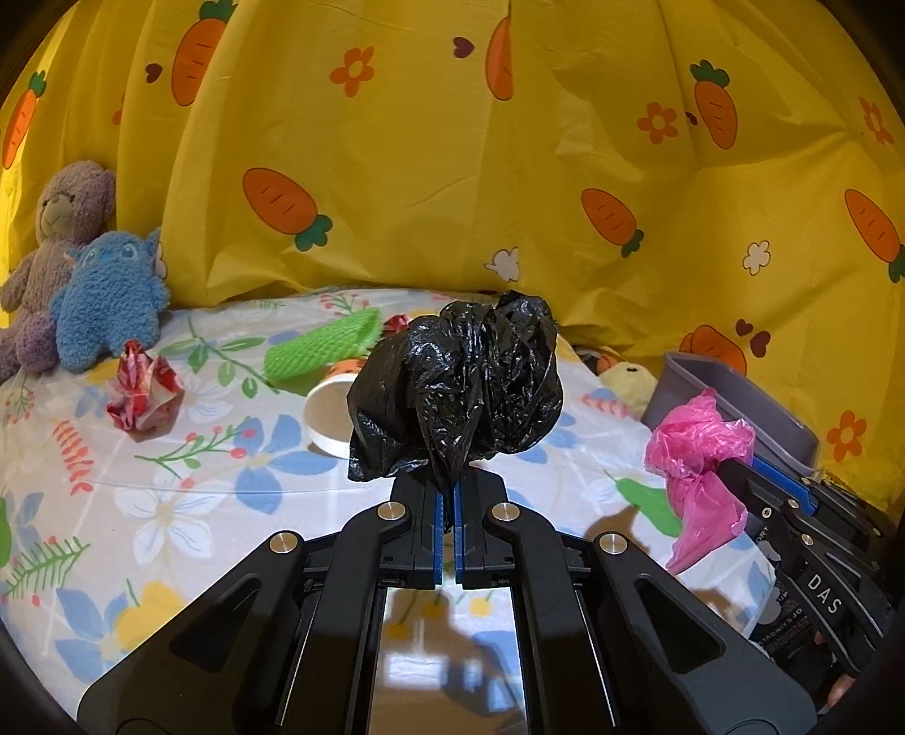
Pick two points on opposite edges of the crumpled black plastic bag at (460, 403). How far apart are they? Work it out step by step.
Physical span ≈ 5.6 cm
Opposite edges: (394, 333), (507, 454)
Span in the image = √((507 - 394)² + (454 - 333)²) = 166 px
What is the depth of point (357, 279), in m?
0.510
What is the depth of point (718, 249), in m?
0.474
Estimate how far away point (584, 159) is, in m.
0.486
